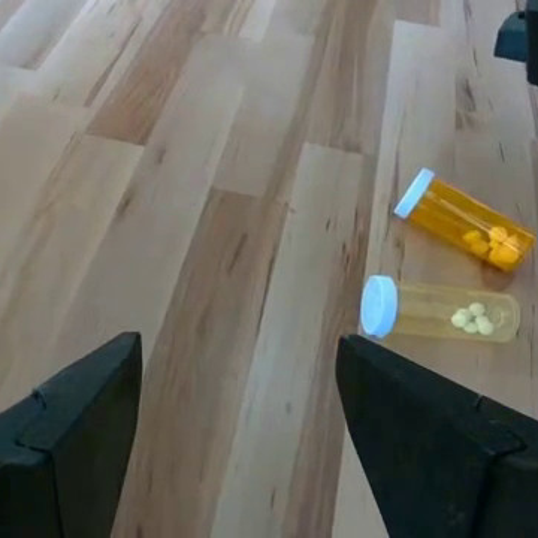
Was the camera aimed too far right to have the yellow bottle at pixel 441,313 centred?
no
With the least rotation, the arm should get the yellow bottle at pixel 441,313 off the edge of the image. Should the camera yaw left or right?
left
